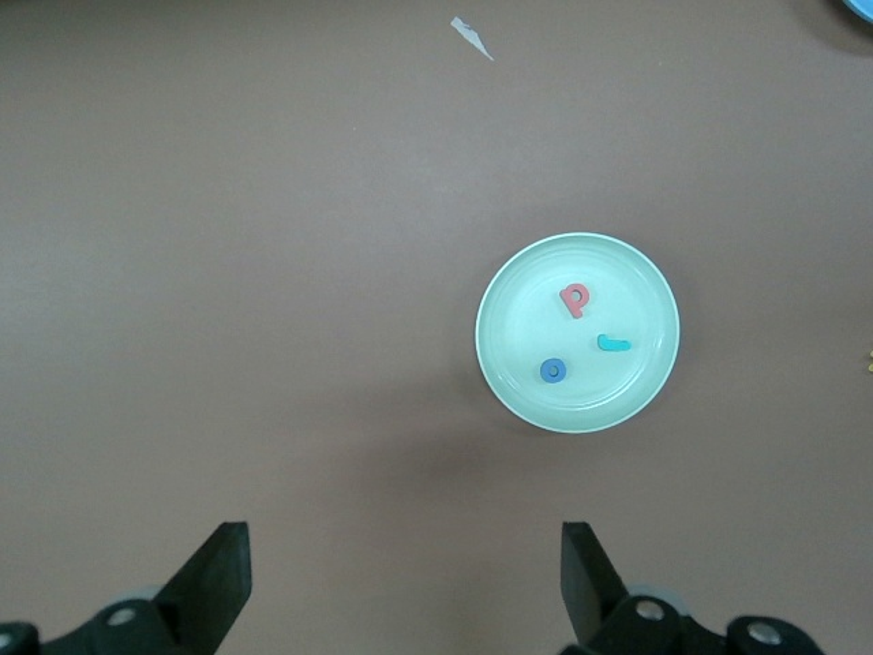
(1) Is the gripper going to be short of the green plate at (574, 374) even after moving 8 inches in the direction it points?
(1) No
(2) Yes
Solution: (2) Yes
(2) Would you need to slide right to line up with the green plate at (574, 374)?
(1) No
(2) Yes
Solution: (2) Yes
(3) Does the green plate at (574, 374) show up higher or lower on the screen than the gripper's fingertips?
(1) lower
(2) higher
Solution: (2) higher
